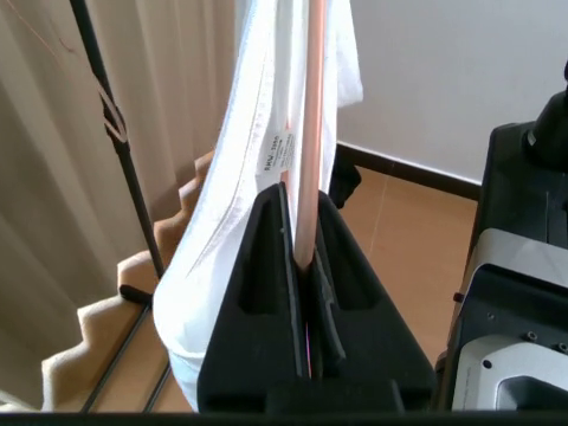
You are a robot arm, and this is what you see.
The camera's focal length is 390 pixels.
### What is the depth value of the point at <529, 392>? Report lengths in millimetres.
337 millimetres

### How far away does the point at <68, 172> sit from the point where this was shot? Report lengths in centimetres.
86.5 centimetres

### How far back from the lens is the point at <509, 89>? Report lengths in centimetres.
138.9 centimetres

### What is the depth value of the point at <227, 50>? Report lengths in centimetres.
150.8 centimetres

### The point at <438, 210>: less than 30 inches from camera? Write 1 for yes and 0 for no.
0

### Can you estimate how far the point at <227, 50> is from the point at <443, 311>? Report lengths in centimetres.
125.9 centimetres

